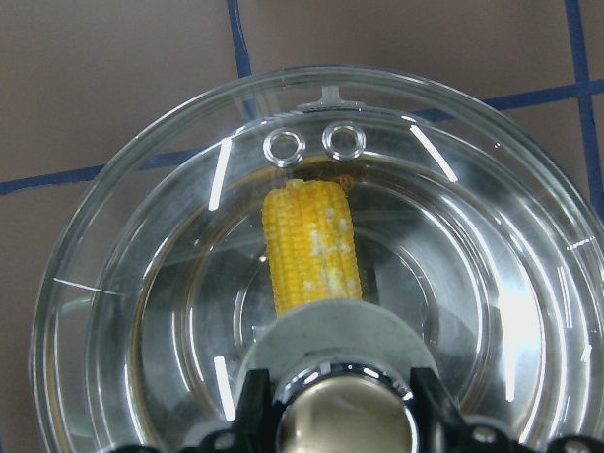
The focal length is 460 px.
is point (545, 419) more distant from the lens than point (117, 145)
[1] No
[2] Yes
1
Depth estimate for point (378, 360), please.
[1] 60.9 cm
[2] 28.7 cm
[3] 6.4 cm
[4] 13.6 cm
4
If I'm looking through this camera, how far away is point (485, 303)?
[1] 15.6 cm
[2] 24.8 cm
2
